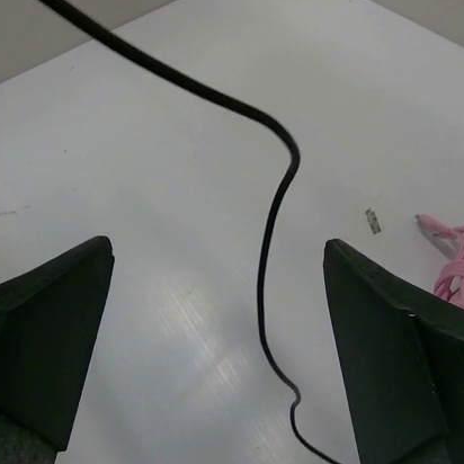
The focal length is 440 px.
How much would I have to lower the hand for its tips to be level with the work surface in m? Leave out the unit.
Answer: 0.275
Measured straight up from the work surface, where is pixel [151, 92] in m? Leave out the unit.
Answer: 0.000
